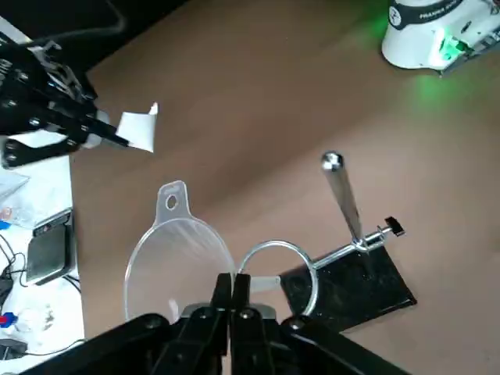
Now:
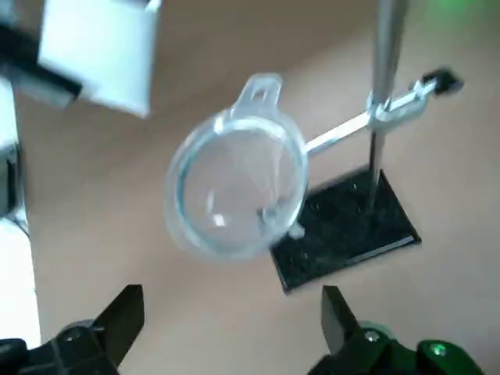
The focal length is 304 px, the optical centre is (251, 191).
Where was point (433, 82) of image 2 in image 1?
[389, 228]
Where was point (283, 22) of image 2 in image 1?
[296, 114]
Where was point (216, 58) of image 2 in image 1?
[242, 141]
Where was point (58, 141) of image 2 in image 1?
[108, 207]
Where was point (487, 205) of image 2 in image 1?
[470, 273]
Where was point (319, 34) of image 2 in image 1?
[326, 125]
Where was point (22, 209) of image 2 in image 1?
[75, 268]
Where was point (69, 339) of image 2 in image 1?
on the gripper
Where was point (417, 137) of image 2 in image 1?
[409, 214]
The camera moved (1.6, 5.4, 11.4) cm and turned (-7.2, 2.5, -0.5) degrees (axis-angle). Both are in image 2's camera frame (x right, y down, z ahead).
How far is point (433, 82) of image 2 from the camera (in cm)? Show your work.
Match in image 1: (389, 228)
Lens distortion: small
Without the rotation = (389, 228) rotated by (7.2, -2.5, 0.5) degrees = (372, 190)
Shift in y = 190 - 82 = 108 px
Pixels from centre = 190 - 191 = -1 px
Depth = (focal length * move down - pixels from centre * move ahead) / shift = (304 * 5.4 - (-1) * 11.4) / 108 = (1641.6 - (-11.4)) / 108 = 1653 / 108 = 15.3 cm
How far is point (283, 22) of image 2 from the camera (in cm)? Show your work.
Match in image 1: (296, 114)
Lens distortion: small
Without the rotation = (296, 114) rotated by (7.2, -2.5, 0.5) degrees = (285, 73)
Shift in y = 73 - 22 = 51 px
Pixels from centre = 73 - 191 = -118 px
Depth = (focal length * move down - pixels from centre * move ahead) / shift = (304 * 5.4 - (-118) * 11.4) / 51 = (1641.6 - (-1345.2)) / 51 = 2986.8 / 51 = 58.6 cm
